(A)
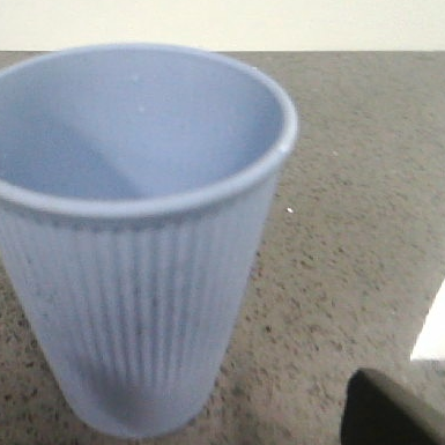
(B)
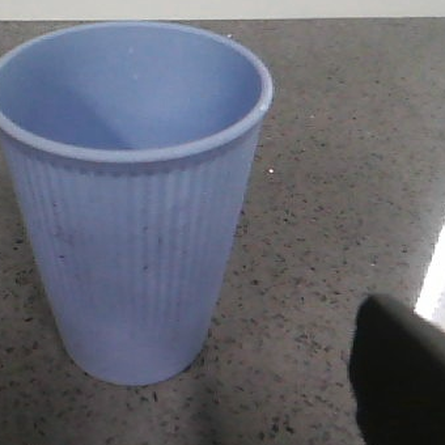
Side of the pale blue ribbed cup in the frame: left.
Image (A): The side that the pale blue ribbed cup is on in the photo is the left.
